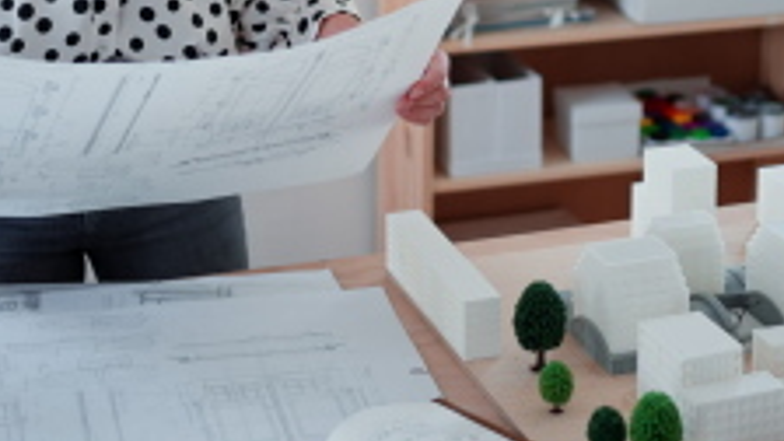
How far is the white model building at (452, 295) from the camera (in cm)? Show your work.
Edge pixels: (386, 215), (501, 352)
Actual span ≈ 17.5 cm
Span in the image = √((501 − 386)² + (352 − 215)²) = 179 px
Focal length ≈ 1940 px
Distance from the camera = focal length × actual span ÷ span in the image = 1940 × 17.5 ÷ 179 = 189.7 cm
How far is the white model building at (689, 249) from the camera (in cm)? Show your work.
Edge pixels: (694, 210), (694, 294)
Actual span ≈ 8.3 cm
Span in the image = 294 − 210 = 84 px
Distance from the camera = focal length × actual span ÷ span in the image = 1940 × 8.3 ÷ 84 = 191.7 cm
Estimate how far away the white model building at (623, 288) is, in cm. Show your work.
Edge pixels: (572, 294), (689, 294)
Actual span ≈ 11.0 cm
Span in the image = 689 − 572 = 117 px
Distance from the camera = focal length × actual span ÷ span in the image = 1940 × 11.0 ÷ 117 = 182.4 cm
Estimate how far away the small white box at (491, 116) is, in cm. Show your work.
Edge pixels: (492, 54), (492, 174)
Actual span ≈ 21.3 cm
Span in the image = 174 − 54 = 120 px
Distance from the camera = focal length × actual span ÷ span in the image = 1940 × 21.3 ÷ 120 = 344.4 cm
